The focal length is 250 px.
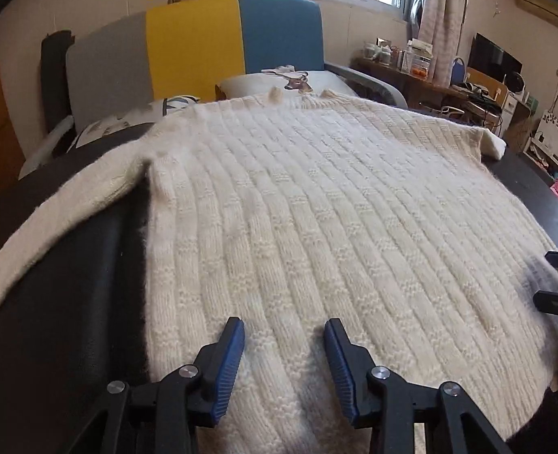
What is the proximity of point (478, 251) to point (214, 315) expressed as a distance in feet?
0.64

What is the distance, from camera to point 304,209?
0.18 meters

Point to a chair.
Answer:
(192, 44)

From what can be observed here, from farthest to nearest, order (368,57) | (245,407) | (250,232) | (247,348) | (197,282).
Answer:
(368,57)
(250,232)
(197,282)
(247,348)
(245,407)

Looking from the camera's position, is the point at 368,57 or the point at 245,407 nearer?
the point at 245,407

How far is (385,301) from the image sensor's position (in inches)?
4.70

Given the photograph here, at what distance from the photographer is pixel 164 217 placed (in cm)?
17.0

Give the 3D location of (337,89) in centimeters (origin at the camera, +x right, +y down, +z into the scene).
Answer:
(21.9, -53.4, 83.2)

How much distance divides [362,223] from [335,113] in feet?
0.81

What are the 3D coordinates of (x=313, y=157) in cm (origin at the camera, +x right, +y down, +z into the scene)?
(3.4, -7.0, 23.9)

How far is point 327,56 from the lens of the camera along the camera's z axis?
3.902ft

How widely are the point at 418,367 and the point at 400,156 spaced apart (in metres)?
0.23

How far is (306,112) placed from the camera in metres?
0.34

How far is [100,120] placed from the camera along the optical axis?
67.7 cm

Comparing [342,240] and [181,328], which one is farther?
[342,240]

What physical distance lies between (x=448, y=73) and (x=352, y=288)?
1.89 meters

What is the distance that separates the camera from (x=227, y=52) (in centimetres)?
80.3

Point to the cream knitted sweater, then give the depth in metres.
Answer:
(309, 202), 0.182 metres

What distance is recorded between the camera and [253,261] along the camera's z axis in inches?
5.51
